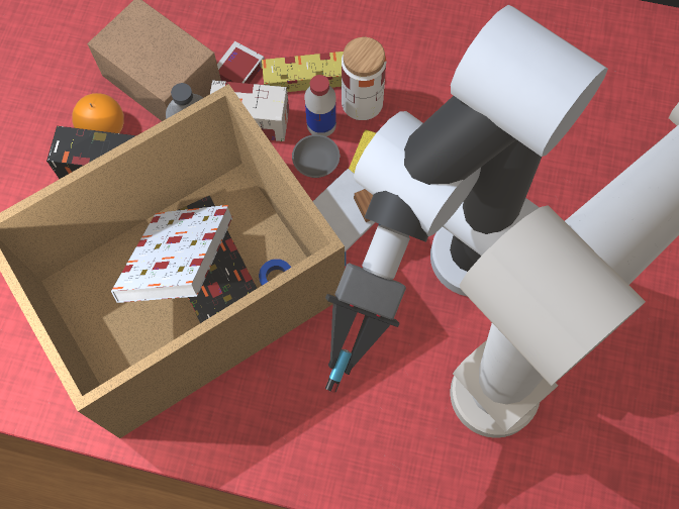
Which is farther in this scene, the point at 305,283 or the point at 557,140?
the point at 305,283

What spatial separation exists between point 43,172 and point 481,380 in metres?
0.802

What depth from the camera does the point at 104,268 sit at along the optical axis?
1385 millimetres

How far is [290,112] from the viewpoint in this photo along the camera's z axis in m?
1.486

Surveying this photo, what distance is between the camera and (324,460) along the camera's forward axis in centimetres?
128.1

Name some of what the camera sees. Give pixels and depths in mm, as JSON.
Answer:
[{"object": "jar", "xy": [363, 78], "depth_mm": 1355}, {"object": "bowl", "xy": [315, 156], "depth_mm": 1452}, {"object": "box", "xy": [239, 64], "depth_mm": 1495}, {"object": "book", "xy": [173, 255], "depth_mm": 1262}]

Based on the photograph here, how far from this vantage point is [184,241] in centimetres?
128.2

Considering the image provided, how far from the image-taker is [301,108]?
148.8 cm

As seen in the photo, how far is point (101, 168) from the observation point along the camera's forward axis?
3.980 ft

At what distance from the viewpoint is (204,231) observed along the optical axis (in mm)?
1289

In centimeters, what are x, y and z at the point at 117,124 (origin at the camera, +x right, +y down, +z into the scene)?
(-36.3, -21.2, 142.5)

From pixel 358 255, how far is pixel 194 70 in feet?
1.301

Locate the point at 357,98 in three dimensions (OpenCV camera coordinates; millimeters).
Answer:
(28, -251, 1409)

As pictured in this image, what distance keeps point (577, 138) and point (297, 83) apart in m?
0.477

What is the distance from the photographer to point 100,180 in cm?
123.7

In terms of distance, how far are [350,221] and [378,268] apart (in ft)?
1.047

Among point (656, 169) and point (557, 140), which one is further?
point (557, 140)
